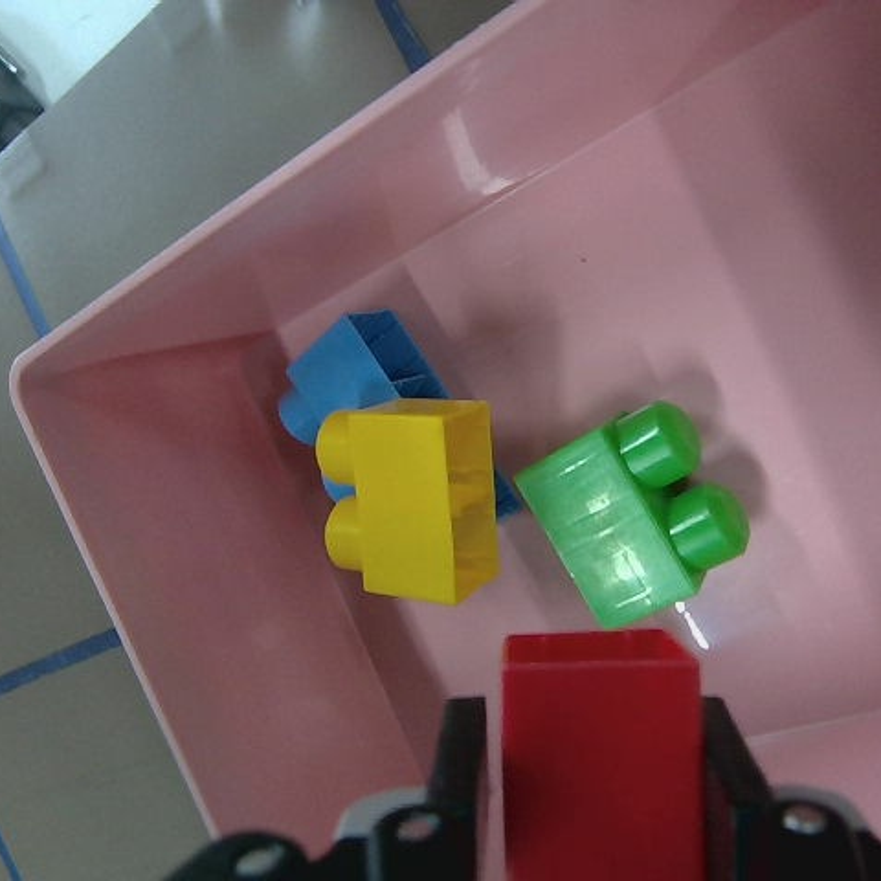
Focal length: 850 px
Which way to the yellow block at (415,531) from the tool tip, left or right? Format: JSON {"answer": "left"}
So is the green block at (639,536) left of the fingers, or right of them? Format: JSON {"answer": "right"}
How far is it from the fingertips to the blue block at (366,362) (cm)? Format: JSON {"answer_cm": 19.1}
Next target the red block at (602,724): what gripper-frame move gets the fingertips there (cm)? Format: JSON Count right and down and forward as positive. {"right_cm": 0.2, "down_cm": -1.2, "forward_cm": -1.6}
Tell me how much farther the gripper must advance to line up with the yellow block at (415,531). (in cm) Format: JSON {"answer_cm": 12.6}
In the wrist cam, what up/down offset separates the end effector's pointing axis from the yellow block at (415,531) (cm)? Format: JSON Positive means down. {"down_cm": -1.4}
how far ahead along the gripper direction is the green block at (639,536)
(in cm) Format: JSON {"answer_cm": 12.7}
